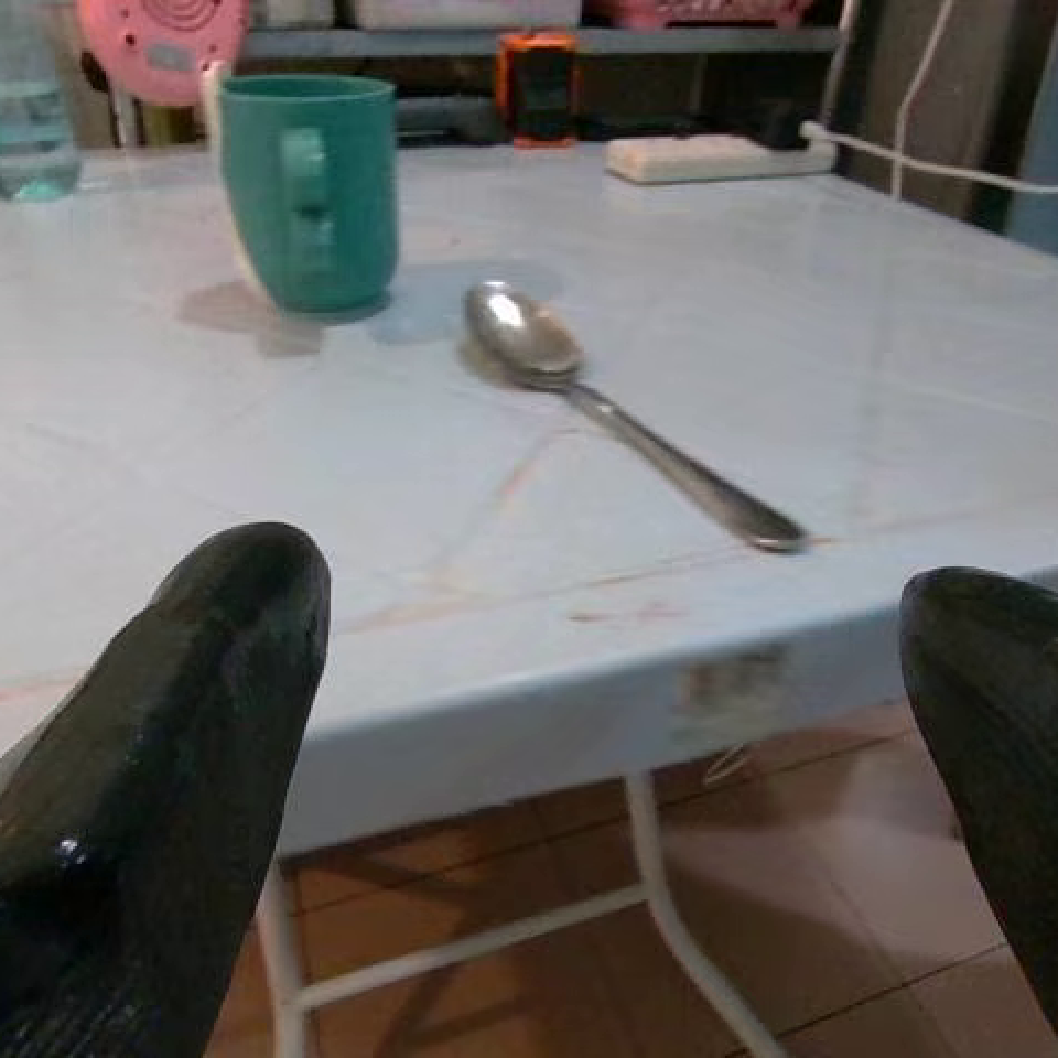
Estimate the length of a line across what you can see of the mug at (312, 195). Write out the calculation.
Physical span ≈ 7.0 cm
Edges: (229, 197), (396, 194)
Span in pixels = √((396 − 229)² + (197 − 194)²) = 167 px
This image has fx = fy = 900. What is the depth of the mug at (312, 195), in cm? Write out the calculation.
Distance from the camera = focal length × physical span ÷ span in pixels = 900 × 7.0 ÷ 167 = 37.7 cm
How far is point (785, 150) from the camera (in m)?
0.720
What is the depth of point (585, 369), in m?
0.372
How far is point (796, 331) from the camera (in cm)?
41.7
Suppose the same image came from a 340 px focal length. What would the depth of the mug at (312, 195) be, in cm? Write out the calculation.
Distance from the camera = focal length × physical span ÷ span in pixels = 340 × 7.0 ÷ 167 = 14.3 cm
